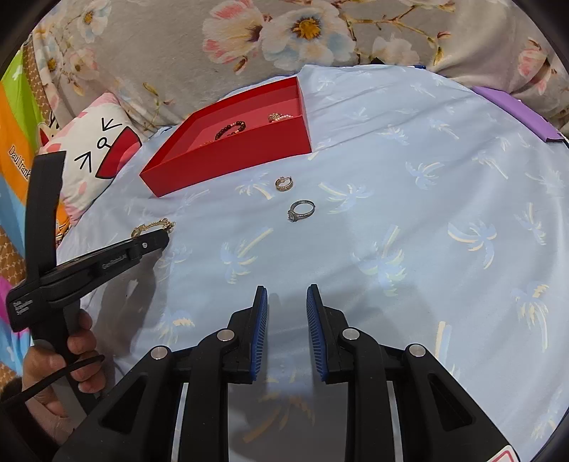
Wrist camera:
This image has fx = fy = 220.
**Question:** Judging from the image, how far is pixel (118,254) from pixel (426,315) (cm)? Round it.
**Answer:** Approximately 22 cm.

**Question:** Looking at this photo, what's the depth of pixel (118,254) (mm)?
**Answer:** It's about 143 mm away.

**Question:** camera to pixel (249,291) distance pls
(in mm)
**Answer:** Looks like 149 mm.

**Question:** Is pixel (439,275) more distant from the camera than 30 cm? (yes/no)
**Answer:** No

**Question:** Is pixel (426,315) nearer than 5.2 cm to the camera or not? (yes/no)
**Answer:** No

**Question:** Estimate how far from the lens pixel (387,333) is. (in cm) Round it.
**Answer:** About 11 cm.

